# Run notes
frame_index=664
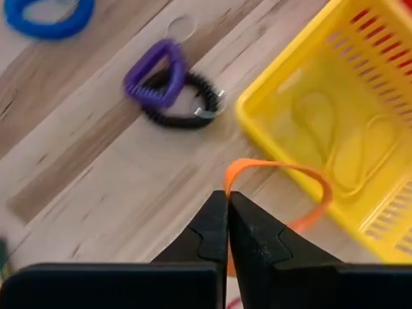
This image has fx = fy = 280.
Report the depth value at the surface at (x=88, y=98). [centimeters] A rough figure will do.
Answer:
About 19 centimeters
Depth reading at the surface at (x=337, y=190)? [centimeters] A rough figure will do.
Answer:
About 21 centimeters
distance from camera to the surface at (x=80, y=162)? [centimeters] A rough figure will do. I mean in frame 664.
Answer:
About 19 centimeters
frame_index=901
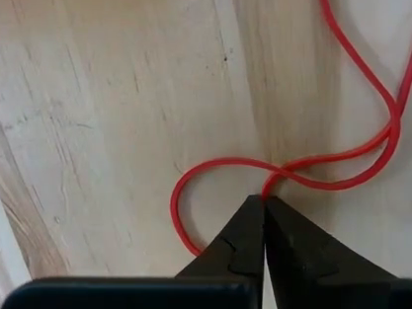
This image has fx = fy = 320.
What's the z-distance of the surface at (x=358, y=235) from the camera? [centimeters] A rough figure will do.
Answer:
About 11 centimeters
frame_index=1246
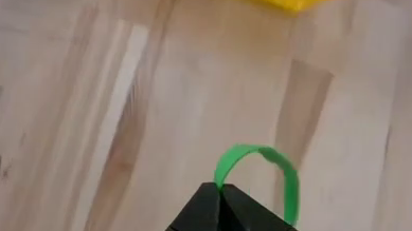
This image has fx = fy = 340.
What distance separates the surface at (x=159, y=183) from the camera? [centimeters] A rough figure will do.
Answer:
About 19 centimeters
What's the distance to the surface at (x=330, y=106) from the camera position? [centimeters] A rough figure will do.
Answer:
About 24 centimeters
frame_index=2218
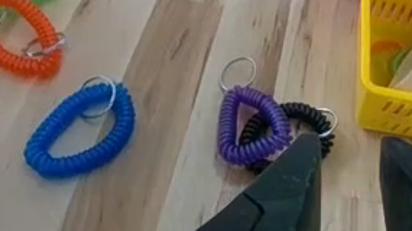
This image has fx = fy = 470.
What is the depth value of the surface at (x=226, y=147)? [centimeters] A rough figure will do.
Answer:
About 25 centimeters
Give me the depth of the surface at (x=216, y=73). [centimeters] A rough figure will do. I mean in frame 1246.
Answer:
About 21 centimeters
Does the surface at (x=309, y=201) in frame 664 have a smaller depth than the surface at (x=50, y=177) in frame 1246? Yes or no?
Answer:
No
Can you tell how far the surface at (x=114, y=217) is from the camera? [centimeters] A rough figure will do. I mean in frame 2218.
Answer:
About 25 centimeters
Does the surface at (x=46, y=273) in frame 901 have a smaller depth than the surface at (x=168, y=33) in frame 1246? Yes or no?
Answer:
Yes
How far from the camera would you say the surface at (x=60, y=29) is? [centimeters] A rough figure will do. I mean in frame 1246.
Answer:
About 19 centimeters
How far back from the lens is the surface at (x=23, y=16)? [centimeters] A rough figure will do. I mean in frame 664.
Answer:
About 18 centimeters
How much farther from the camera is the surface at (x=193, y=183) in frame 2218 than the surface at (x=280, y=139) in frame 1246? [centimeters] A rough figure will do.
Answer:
4 centimeters
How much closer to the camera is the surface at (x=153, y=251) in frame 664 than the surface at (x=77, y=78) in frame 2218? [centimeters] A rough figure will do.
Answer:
9 centimeters
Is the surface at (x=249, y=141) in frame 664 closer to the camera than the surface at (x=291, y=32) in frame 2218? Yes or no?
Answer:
Yes
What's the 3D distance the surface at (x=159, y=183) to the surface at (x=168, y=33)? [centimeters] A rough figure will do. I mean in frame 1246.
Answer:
About 9 centimeters
